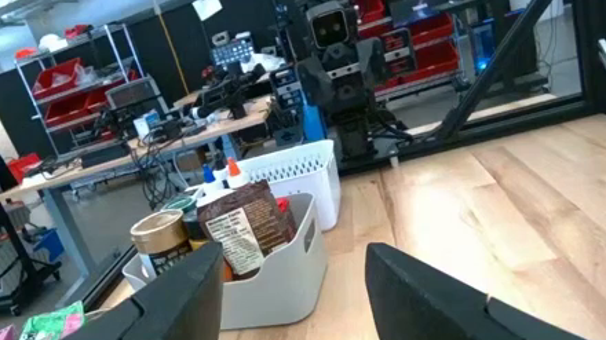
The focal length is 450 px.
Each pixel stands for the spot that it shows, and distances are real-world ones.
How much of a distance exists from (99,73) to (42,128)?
944 millimetres

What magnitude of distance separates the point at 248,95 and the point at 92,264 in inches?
62.38

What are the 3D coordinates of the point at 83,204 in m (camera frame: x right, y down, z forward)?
(-2.376, 0.370, 4.586)

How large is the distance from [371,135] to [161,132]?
169.0cm

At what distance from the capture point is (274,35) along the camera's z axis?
185.58 inches

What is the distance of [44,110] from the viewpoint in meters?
4.74

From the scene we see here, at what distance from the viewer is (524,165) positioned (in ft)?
2.02

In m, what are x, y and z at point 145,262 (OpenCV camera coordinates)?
(-0.163, 0.095, 0.444)

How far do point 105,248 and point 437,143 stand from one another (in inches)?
117.31

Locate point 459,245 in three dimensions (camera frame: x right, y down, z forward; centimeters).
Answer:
(15.9, 7.9, 47.4)

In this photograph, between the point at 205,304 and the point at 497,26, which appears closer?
the point at 205,304

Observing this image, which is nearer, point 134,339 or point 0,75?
point 134,339

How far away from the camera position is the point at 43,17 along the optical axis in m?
4.60

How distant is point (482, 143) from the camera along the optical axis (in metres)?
0.74

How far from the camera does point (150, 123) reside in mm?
2373

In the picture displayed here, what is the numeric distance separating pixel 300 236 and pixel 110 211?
13.269 feet

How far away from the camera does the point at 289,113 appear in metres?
2.36

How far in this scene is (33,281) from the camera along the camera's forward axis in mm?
2802

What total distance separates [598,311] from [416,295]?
33.4 cm

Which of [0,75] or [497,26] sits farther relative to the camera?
[0,75]

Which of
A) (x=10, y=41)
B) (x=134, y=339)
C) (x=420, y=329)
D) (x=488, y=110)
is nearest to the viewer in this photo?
(x=134, y=339)

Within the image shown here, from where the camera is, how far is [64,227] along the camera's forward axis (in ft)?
8.97

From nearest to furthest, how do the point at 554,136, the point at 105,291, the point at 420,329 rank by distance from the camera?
the point at 420,329 → the point at 105,291 → the point at 554,136
